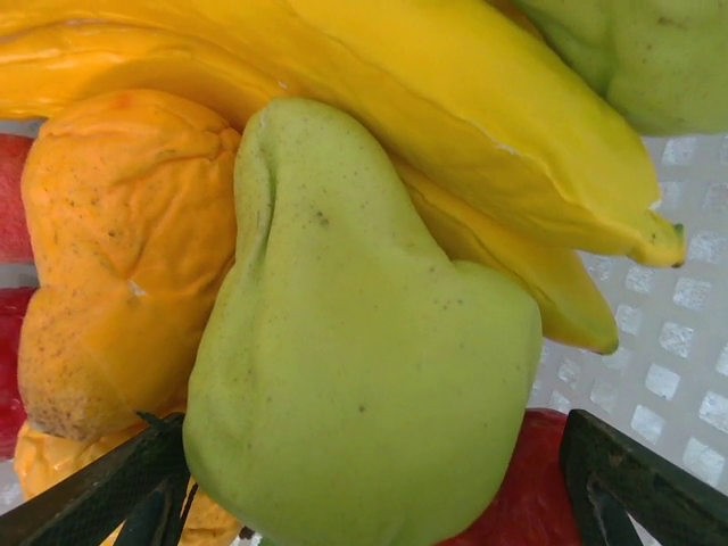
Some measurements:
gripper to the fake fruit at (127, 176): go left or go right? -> left
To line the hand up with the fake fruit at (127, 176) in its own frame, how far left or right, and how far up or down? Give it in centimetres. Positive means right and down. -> (-5, -5)
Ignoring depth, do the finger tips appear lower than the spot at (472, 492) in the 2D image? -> no
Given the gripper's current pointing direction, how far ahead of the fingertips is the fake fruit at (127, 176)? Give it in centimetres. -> 2
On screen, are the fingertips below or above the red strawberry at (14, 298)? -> below
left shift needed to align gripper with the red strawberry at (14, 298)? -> yes
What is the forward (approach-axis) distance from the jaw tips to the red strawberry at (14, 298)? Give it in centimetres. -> 5
